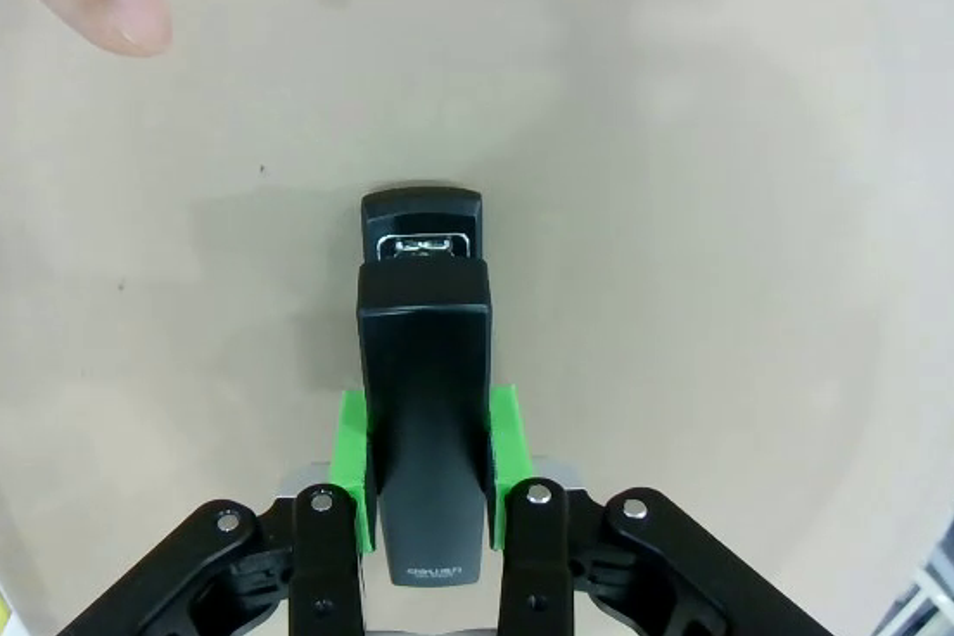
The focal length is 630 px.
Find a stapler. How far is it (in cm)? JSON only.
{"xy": [422, 343], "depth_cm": 11.7}
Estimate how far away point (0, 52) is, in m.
0.16
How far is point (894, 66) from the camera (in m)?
0.16
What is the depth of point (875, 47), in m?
0.16
